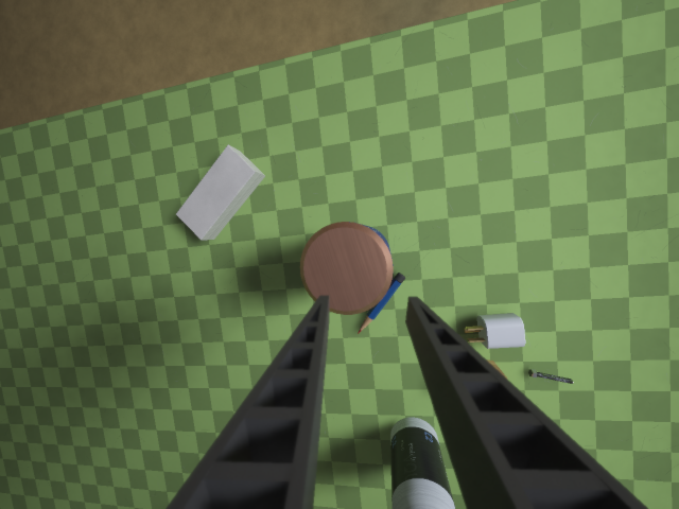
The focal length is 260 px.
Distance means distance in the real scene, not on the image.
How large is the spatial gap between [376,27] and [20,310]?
43.79 inches

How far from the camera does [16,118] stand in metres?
1.120

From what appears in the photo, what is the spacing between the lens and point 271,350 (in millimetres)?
327

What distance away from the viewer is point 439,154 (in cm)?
27.1

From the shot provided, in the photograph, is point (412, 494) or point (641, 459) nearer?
point (412, 494)

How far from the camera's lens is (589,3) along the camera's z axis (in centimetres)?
23.6

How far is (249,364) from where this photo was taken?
1.097 feet

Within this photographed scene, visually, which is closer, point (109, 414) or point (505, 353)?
point (505, 353)

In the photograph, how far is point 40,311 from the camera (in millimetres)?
391

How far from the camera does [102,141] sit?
0.344 meters

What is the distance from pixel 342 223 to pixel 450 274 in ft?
0.537

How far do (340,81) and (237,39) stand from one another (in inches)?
36.57

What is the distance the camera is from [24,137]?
0.366 meters

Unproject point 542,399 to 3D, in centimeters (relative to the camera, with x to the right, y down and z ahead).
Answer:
(21.8, 15.5, 27.4)

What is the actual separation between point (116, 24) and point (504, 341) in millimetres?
1600

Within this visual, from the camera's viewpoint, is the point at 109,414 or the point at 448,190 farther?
the point at 109,414

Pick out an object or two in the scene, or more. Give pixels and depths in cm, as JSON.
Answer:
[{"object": "bottle", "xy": [418, 468], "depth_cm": 23.7}, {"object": "plug", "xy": [499, 331], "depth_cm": 25.1}, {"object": "can", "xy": [347, 266], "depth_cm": 17.5}, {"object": "bolt", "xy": [549, 376], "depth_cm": 26.6}, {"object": "pencil", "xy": [378, 309], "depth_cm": 28.7}, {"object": "block", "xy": [220, 194], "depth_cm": 29.2}]

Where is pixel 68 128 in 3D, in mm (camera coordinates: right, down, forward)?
(-372, -173, 352)
